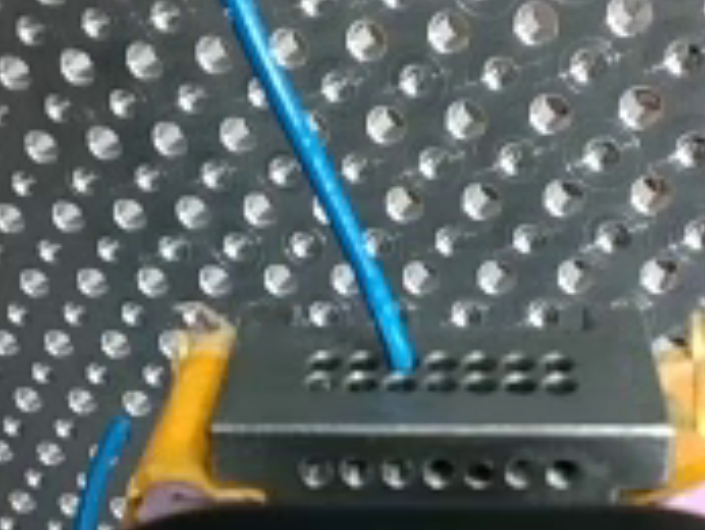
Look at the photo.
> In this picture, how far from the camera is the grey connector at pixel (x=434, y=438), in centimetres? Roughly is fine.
Maybe 11 centimetres.
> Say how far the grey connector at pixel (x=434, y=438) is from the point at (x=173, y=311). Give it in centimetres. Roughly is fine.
I'd say 24 centimetres.
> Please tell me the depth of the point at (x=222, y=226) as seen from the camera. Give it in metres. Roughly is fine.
It's roughly 0.32 metres from the lens.
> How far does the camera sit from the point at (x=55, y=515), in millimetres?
Somewhere near 409 millimetres.
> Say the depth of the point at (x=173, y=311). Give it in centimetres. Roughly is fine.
The depth is 34 centimetres.
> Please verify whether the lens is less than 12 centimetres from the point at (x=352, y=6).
No
